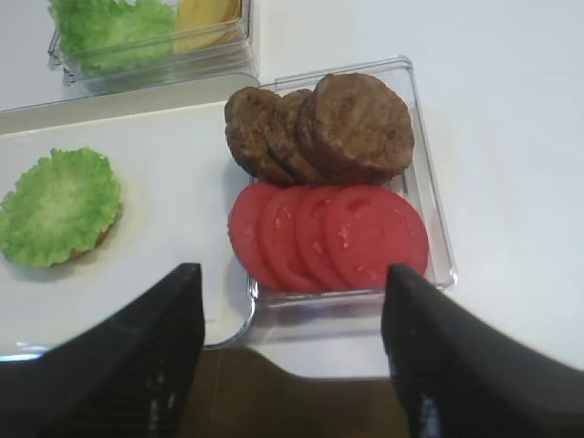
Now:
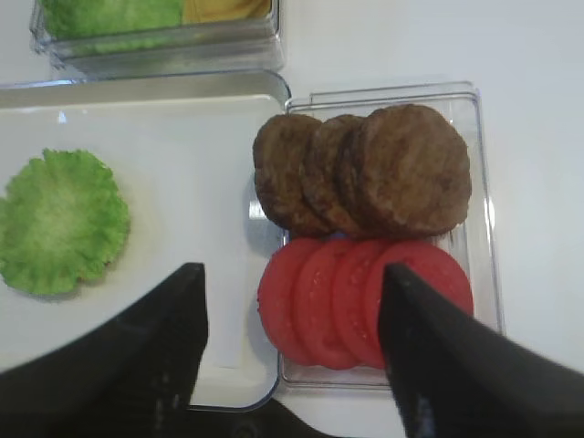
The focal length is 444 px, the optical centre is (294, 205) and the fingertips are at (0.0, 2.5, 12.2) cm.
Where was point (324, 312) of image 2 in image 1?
[289, 239]
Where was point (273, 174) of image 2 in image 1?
[241, 125]
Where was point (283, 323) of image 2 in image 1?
[251, 247]
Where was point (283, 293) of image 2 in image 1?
[250, 221]
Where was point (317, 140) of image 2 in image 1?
[279, 105]
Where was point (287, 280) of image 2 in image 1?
[254, 211]
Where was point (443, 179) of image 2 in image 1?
[388, 130]
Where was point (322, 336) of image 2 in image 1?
[287, 259]
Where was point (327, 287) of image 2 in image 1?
[291, 219]
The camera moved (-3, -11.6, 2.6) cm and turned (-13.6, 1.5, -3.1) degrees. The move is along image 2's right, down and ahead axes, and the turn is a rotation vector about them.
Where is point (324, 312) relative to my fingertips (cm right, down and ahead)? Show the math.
Same point in image 1: (289, 239)
Lens distortion: small
Corrected for the turn = (289, 239) rotated by (13.6, -1.5, 3.1) degrees = (278, 132)
Parallax in y = 132 - 312 = -180 px
Pixels from centre = 132 - 205 = -73 px
Depth = (focal length * move down - pixels from centre * move ahead) / parallax = (444 * (-11.6) - (-73) * 2.6) / (-180) = (-5150.4 - (-189.8)) / (-180) = -4960.6 / (-180) = 27.6 cm
Right of the camera = (x - centre x) * depth / focal length = (324 - 294) * 27.6 / 444 = 1.9 cm
Down from the camera = (y - centre y) * depth / focal length = (312 - 205) * 27.6 / 444 = 6.7 cm
Offset = (right, down, depth) - fingertips = (1.9, 6.7, 27.6) - (0.0, 2.5, 12.2) = (1.9, 4.2, 15.4) cm
Between the fingers? no
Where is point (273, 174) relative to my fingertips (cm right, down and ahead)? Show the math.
Same point in image 1: (241, 125)
Lens distortion: small
Corrected for the turn = (241, 125) rotated by (13.6, -1.5, 3.1) degrees = (232, 5)
Parallax in y = 5 - 174 = -169 px
Pixels from centre = 5 - 205 = -200 px
Depth = (focal length * move down - pixels from centre * move ahead) / parallax = (444 * (-11.6) - (-200) * 2.6) / (-169) = (-5150.4 - (-520)) / (-169) = -4630.4 / (-169) = 27.4 cm
Right of the camera = (x - centre x) * depth / focal length = (273 - 294) * 27.4 / 444 = -1.3 cm
Down from the camera = (y - centre y) * depth / focal length = (174 - 205) * 27.4 / 444 = -1.9 cm
Offset = (right, down, depth) - fingertips = (-1.3, -1.9, 27.4) - (0.0, 2.5, 12.2) = (-1.3, -4.4, 15.2) cm
Between the fingers? no
